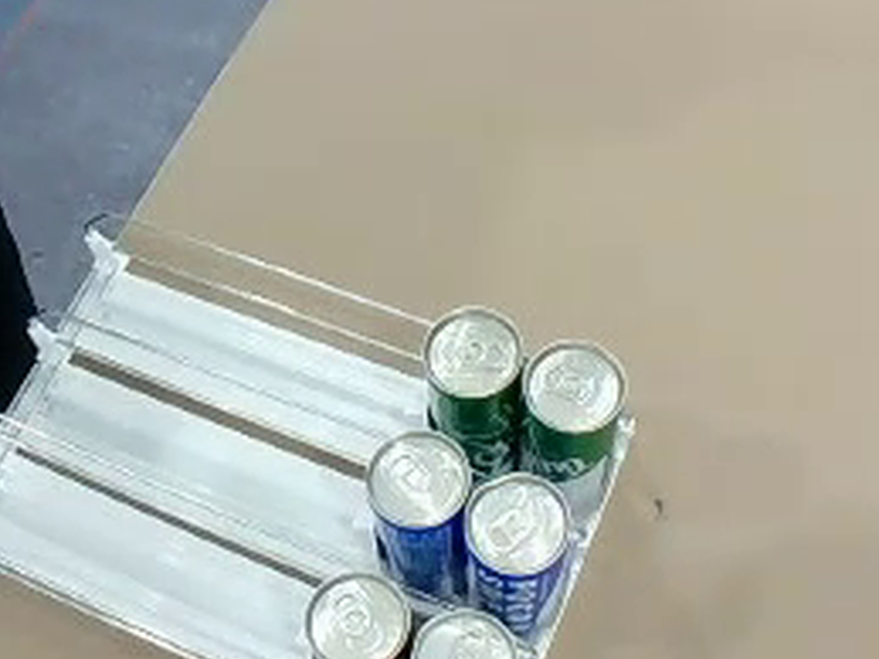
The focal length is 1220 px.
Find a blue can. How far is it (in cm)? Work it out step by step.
Pixel: (422, 473)
Endpoints: (375, 516), (459, 516)
Apparent span = 459 − 375 = 84 px
True span ≈ 4.1 cm
Depth = focal length × true span / apparent span = 1220 × 4.1 / 84 = 59.5 cm
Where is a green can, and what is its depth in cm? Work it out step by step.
Pixel: (476, 348)
Endpoints: (429, 394), (520, 394)
Apparent span = 520 − 429 = 91 px
True span ≈ 4.6 cm
Depth = focal length × true span / apparent span = 1220 × 4.6 / 91 = 61.7 cm
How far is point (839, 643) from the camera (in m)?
0.672
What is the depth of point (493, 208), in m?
0.823
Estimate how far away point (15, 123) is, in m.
2.104
